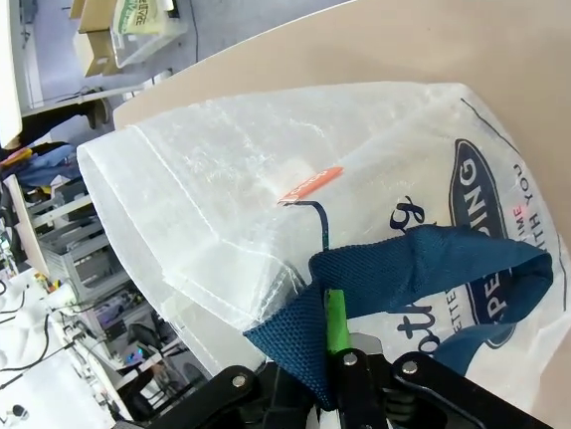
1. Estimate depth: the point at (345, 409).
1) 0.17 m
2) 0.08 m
2
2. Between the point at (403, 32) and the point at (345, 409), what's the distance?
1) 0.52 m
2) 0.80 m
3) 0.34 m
3
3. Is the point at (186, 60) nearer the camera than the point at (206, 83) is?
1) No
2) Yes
1
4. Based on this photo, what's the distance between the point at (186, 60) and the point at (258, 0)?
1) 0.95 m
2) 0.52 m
2
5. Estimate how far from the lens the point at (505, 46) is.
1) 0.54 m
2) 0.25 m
2
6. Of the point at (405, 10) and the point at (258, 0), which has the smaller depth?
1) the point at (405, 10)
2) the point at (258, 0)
1
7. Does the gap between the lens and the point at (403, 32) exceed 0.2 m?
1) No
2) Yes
2
